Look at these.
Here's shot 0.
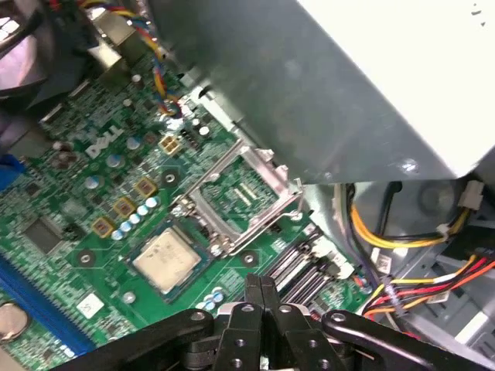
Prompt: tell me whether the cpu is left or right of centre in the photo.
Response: left

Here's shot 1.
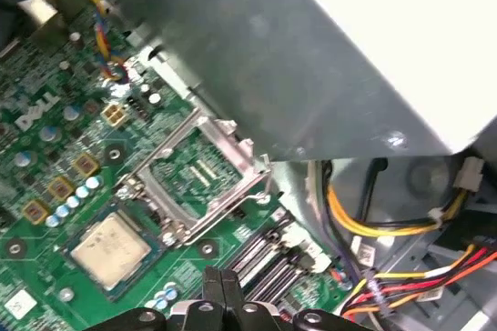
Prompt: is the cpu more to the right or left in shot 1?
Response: left

